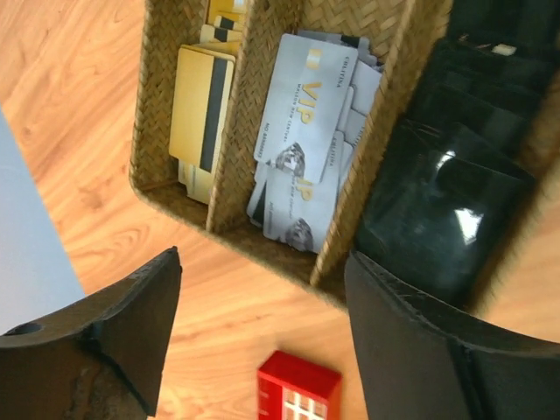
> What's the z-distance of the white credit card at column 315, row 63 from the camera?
0.237 metres
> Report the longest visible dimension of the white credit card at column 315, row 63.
0.085 metres
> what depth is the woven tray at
0.171 metres
